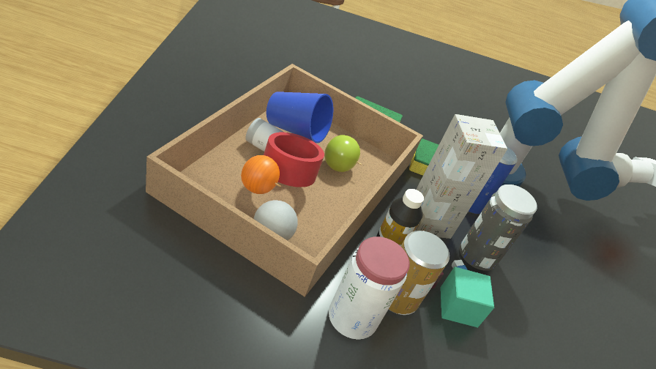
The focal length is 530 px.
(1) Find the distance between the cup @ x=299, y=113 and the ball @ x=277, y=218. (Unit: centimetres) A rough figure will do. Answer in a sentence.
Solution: I get 21 cm.
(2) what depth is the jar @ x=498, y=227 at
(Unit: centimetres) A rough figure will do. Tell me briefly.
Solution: Roughly 82 cm.
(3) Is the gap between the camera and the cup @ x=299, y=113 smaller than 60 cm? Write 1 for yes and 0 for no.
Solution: 0
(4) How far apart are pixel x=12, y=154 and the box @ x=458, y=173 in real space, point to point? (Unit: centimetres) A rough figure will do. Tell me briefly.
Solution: About 143 cm.
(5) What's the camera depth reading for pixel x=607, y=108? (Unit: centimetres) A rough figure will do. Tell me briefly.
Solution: Estimated at 92 cm.
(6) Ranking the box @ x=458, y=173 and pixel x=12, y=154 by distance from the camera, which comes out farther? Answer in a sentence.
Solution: Pixel x=12, y=154 is the more distant one.
